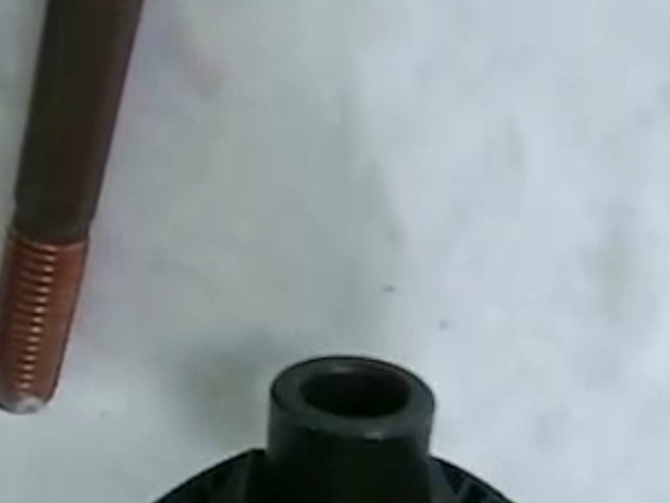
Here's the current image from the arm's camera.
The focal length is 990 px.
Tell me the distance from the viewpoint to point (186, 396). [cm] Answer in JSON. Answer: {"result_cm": 14.3}
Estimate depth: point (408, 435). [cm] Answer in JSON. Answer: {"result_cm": 11.4}
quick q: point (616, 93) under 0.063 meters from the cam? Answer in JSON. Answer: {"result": false}
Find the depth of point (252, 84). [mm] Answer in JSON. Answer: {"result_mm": 128}
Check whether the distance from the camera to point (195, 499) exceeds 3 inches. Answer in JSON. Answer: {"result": true}
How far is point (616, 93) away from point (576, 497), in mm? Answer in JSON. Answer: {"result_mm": 60}
